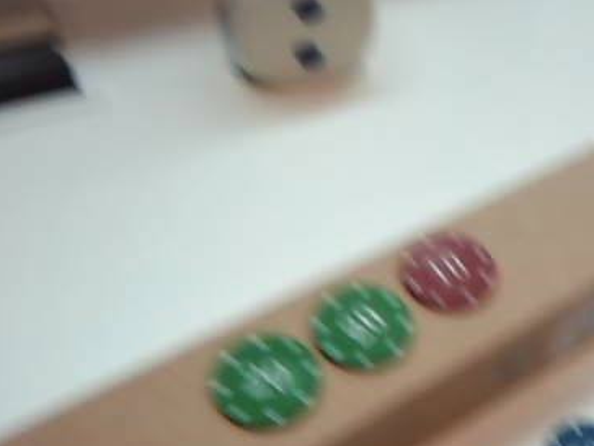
narrower than 20 mm, the red chip at pixel x=449, y=270? Return a boolean.
Answer: False
